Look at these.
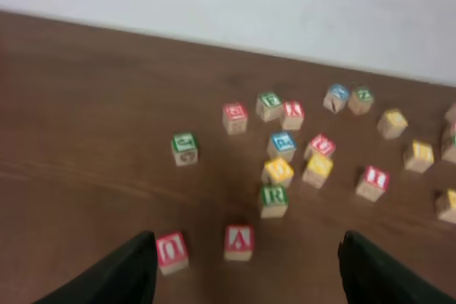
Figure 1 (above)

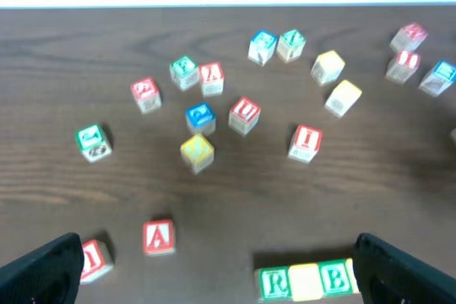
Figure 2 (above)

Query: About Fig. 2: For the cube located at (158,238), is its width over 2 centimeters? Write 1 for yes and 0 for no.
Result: 1
